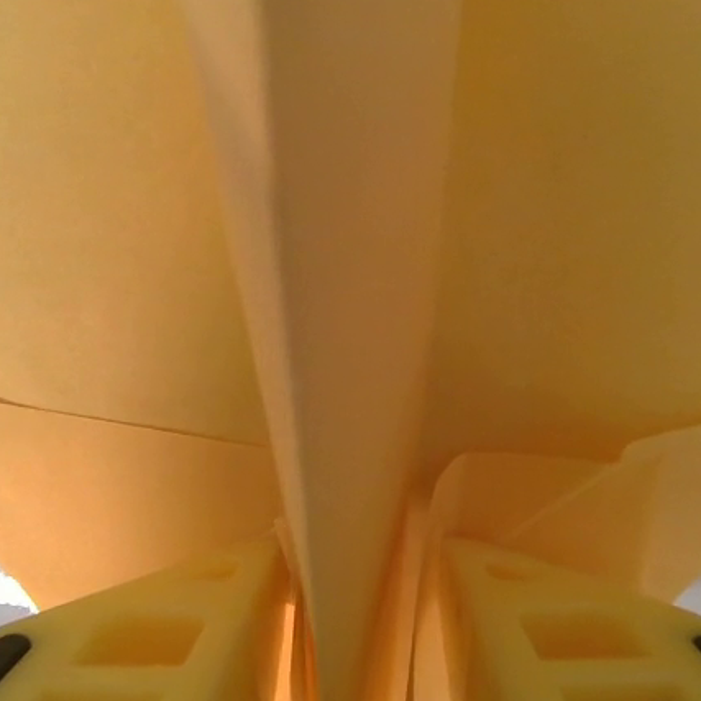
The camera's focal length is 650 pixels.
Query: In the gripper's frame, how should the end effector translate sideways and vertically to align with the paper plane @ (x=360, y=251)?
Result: left 0.001 metres, then up 0.045 metres
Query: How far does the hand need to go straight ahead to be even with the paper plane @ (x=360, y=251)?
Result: 0.008 metres
